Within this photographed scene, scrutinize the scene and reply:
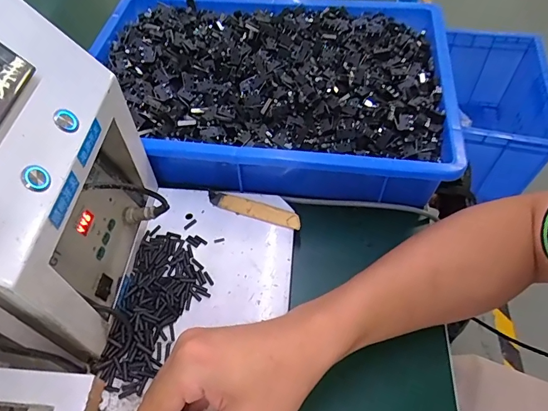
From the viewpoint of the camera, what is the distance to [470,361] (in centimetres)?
48.0

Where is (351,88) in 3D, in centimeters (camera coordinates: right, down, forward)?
(8.4, -12.8, 45.1)

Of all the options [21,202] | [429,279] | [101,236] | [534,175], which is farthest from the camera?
[534,175]

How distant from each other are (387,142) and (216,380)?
279mm

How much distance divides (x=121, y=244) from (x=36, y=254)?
14.2 cm

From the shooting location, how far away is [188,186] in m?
0.453

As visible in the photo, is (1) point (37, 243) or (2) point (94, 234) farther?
(2) point (94, 234)

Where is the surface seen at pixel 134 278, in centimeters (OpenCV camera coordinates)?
(-13.3, 6.9, 38.0)

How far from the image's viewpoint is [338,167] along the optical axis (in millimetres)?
390

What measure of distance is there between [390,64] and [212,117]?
0.212 m

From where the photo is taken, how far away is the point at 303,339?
10.95 inches

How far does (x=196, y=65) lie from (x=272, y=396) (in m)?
0.372

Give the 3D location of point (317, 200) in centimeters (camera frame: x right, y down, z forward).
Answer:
(4.7, -0.5, 44.6)

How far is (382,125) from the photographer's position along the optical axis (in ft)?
1.393

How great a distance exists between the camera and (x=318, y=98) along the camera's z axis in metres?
0.448

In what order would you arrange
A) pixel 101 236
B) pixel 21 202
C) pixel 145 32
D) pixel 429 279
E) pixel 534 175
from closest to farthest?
pixel 21 202, pixel 429 279, pixel 101 236, pixel 145 32, pixel 534 175

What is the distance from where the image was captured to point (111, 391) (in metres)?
0.326

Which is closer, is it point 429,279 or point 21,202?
point 21,202

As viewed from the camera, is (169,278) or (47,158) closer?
(47,158)

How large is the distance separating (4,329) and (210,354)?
0.398 feet

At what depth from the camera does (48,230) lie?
0.249 metres

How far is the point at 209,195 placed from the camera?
1.443 feet

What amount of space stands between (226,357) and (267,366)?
0.027 metres
